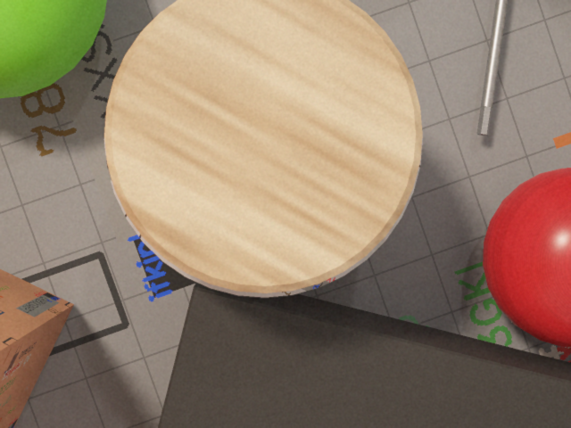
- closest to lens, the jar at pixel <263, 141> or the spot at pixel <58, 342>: the jar at pixel <263, 141>
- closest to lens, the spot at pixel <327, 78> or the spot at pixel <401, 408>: the spot at pixel <327, 78>
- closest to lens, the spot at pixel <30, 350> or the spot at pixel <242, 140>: the spot at pixel <242, 140>
